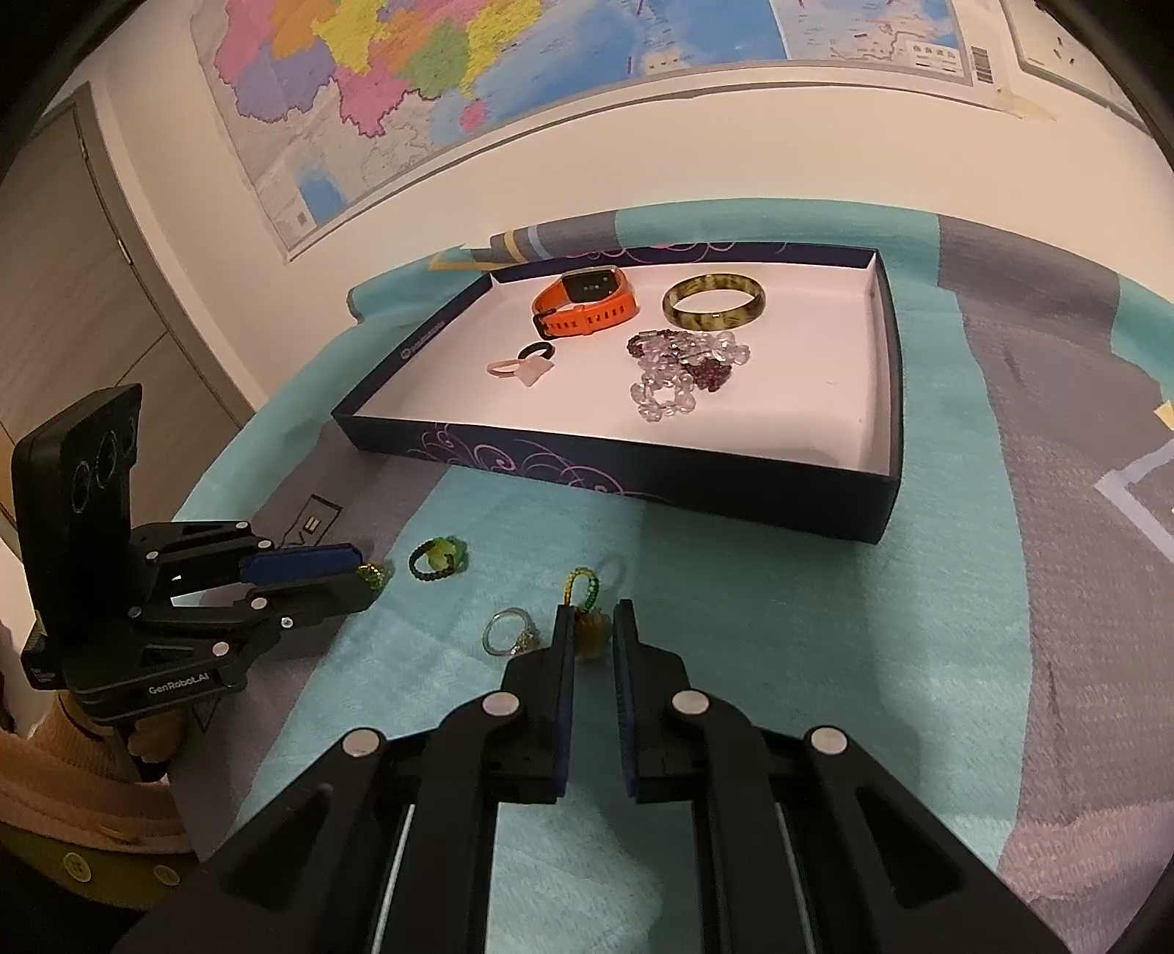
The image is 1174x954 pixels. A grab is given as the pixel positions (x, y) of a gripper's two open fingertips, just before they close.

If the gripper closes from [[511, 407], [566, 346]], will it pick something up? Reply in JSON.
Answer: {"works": false, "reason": "slips"}

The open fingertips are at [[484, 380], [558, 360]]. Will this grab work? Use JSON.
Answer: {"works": false, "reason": "slips"}

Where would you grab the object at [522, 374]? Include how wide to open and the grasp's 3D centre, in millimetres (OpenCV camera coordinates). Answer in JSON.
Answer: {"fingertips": [[490, 394], [547, 348]], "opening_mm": 48, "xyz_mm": [-41, -81, 254]}

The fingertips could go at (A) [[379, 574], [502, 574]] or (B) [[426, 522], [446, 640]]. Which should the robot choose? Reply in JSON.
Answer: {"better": "A", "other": "slips"}

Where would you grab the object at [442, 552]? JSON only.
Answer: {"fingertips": [[403, 581], [476, 557]]}

